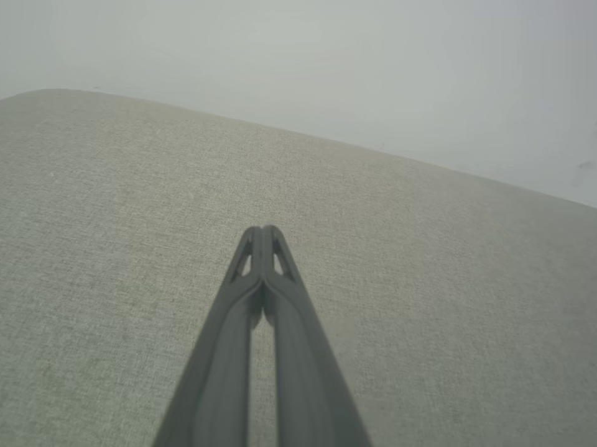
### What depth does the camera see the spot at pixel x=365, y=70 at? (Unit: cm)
59.0 cm.

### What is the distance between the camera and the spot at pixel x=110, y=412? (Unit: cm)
14.6 cm.

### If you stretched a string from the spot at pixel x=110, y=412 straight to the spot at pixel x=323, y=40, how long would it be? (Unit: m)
0.619 m.

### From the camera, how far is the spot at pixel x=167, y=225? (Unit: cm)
23.6 cm.

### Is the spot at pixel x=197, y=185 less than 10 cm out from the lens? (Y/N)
N.

